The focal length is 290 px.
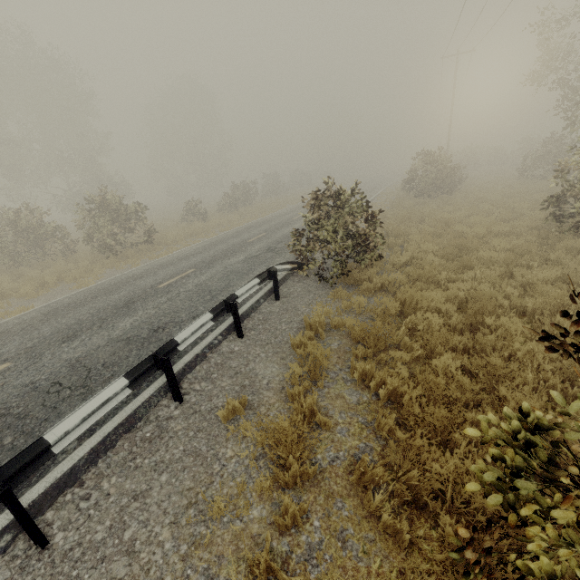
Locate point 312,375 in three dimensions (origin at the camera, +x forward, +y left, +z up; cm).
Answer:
(484, -37, -143)

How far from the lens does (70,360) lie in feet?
19.1

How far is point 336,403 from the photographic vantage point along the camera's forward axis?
169 inches

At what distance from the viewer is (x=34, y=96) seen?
87.9 feet

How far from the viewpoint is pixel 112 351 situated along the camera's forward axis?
6.01 meters

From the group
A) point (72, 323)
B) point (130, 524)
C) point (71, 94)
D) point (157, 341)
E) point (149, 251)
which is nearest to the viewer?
point (130, 524)

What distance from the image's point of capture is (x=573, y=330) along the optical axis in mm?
1752

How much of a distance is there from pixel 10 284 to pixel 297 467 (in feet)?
49.0

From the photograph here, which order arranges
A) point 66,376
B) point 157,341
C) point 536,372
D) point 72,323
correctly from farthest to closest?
point 72,323, point 157,341, point 66,376, point 536,372

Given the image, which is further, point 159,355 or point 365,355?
point 365,355

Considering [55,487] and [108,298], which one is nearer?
[55,487]

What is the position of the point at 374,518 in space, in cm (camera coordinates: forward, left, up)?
(292, -85, -230)

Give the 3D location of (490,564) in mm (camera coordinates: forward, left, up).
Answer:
(2215, -1533, -2094)

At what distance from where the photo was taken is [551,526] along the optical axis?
1.57 m

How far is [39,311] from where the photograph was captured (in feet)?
29.3

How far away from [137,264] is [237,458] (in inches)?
485

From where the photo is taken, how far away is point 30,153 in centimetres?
2841

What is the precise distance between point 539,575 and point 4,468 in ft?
14.2

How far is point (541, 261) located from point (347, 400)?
7.57 meters

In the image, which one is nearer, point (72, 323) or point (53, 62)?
point (72, 323)

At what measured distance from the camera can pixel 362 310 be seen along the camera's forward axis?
22.6 ft

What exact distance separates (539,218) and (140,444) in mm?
15306
